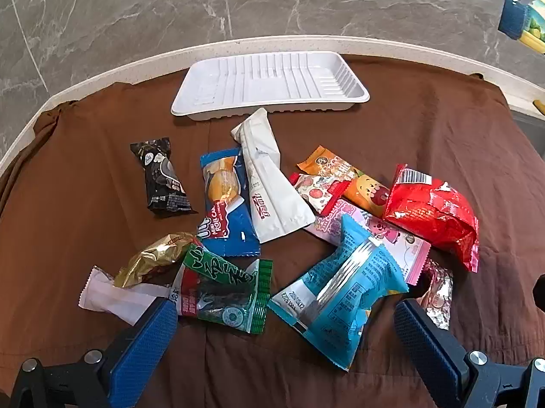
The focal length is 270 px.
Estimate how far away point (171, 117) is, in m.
0.38
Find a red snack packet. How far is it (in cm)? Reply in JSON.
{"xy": [422, 205], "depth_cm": 22.5}
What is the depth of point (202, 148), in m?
0.33
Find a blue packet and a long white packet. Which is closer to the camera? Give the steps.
Blue packet: pixel (334, 330), depth ~ 19.2 cm
Long white packet: pixel (279, 211), depth ~ 25.3 cm
Comparison: 19.2 < 25.3
Closer to the camera: blue packet
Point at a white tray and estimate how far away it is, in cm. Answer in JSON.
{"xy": [282, 81], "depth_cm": 45.4}
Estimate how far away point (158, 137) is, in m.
0.36
